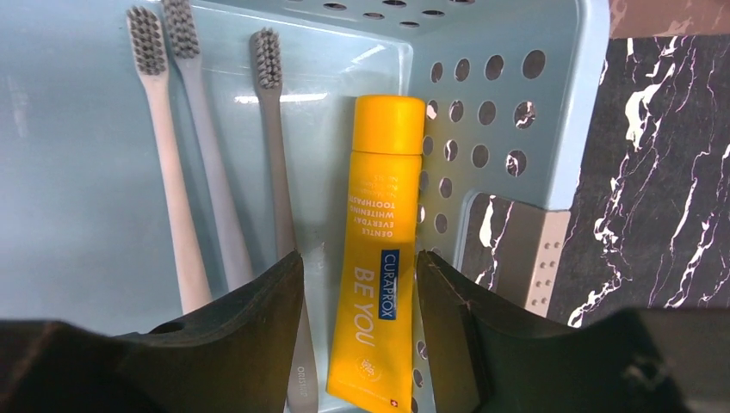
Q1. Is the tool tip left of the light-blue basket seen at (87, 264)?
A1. no

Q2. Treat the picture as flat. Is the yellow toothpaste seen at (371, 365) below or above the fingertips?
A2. below

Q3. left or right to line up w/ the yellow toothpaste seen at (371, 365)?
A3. right

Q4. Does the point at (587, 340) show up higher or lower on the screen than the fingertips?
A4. lower

